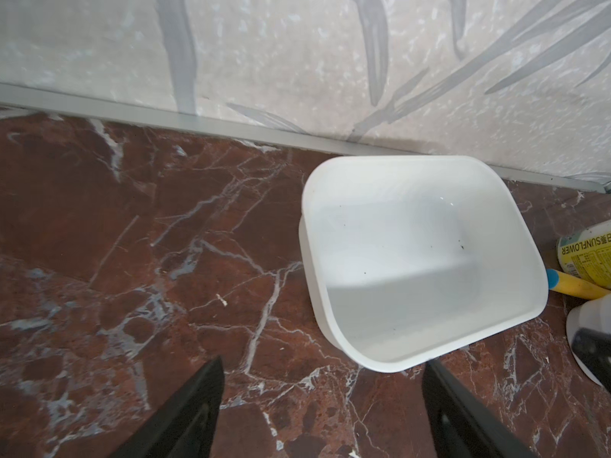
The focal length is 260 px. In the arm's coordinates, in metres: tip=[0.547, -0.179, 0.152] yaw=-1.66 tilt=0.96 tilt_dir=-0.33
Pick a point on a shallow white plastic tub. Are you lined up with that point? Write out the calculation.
Shallow white plastic tub: pixel (424, 268)
Where the gripper would land if lowered vertically: (267, 365)
Error right in the picture ~ 0.169 m
Error up in the picture ~ 0.093 m
Picture right, in the arm's axes = (cos(yaw), sin(yaw)) = (cos(-1.66), sin(-1.66)) = (-0.089, -0.996)
Picture up, in the arm's axes = (-sin(yaw), cos(yaw)) = (0.996, -0.089)
Move = error right * picture right + error up * picture up = 0.169 * (-0.089, -0.996) + 0.093 * (0.996, -0.089) = (0.078, -0.177) m
New position = tip + move = (0.547, -0.179) + (0.078, -0.177) = (0.625, -0.356) m
Length of the move = sqrt(0.078**2 + (-0.177)**2) = 0.193 m
Lined up (within 0.02 m)? 0.193 >= 0.02, so no
